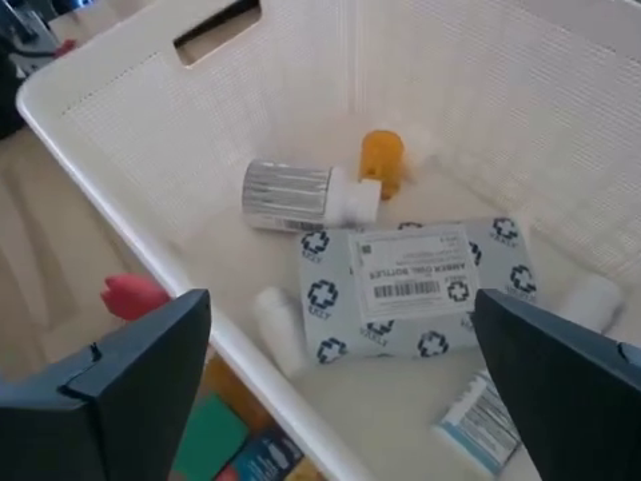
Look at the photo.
pixel (84, 374)/pixel (432, 189) closer to camera ... pixel (84, 374)
pixel (87, 143) depth (from camera) ... 28.0 cm
d(pixel (432, 189), pixel (275, 120)) ... 16.8 cm
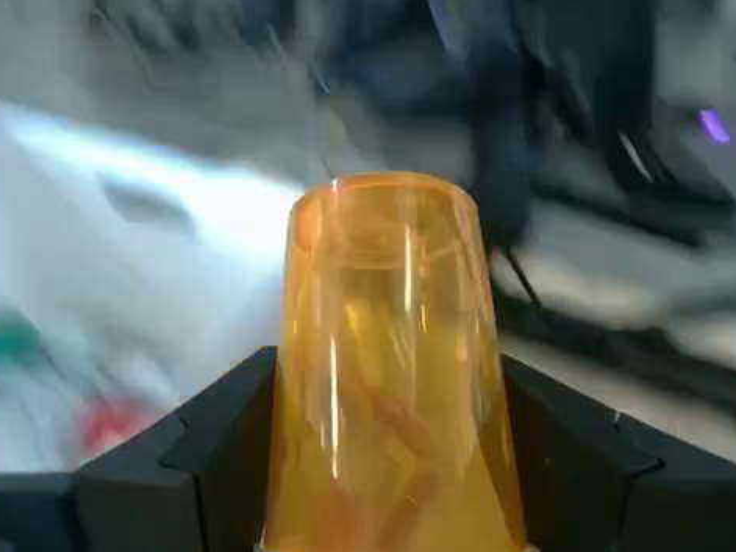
pixel (360, 507)/pixel (117, 354) closer to camera ... pixel (360, 507)
pixel (411, 449) depth (from camera) ... 7.7 cm
d(pixel (7, 210), pixel (360, 507)) ... 43.6 cm
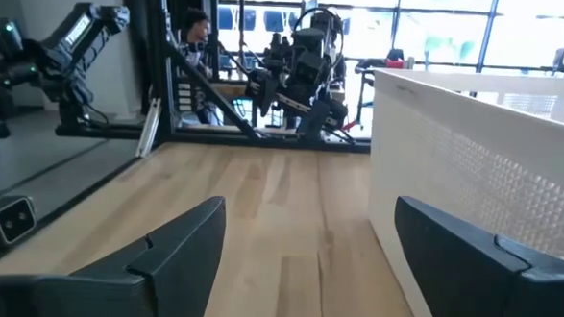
pixel (295, 231)/pixel (406, 116) closer to camera ... pixel (406, 116)
pixel (559, 194) depth (from camera) ... 12.7 cm
d(pixel (406, 116), pixel (464, 194)) ... 10.3 cm
